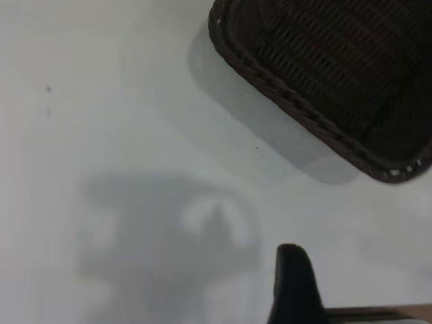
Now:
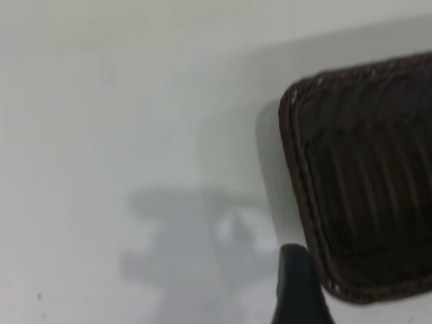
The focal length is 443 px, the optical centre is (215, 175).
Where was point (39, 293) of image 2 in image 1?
[51, 83]
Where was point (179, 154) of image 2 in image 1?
out of view
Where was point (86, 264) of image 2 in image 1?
[108, 64]
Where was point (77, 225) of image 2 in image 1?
[105, 20]
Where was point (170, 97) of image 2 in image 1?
out of view
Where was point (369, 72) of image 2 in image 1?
out of view
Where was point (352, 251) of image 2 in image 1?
[393, 108]
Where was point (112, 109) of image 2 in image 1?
out of view
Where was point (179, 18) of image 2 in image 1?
out of view
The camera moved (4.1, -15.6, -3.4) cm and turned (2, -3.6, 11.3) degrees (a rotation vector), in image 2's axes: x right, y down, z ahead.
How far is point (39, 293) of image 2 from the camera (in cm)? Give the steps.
Same point in image 1: (51, 83)
Lens distortion: small
Without the rotation = (51, 83) rotated by (-2, 3.6, -11.3) degrees = (70, 131)
Disparity in y = 131 - 293 = -162 px
Pixels from centre = 131 - 175 = -44 px
Depth = (focal length * move down - pixels from centre * move ahead) / disparity = (443 * (-15.6) - (-44) * (-3.4)) / (-162) = (-6910.8 - 149.6) / (-162) = -7060.4 / (-162) = 43.6 cm
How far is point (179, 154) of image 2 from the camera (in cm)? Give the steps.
Same point in image 1: out of view, so can't triangulate
Depth by eye ≈ 45.9 cm
